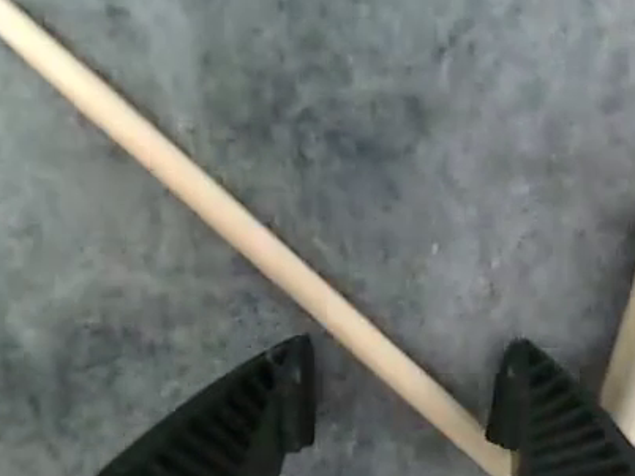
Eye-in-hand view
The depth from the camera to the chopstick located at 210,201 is 12.1cm.
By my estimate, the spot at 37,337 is 12.8cm from the camera.
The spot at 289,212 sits 12.5cm from the camera.
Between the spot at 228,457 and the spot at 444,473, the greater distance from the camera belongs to the spot at 444,473.
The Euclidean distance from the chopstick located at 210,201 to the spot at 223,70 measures 2.2cm.
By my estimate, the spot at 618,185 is 12.6cm from the camera.
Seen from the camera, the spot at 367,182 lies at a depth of 12.5cm.
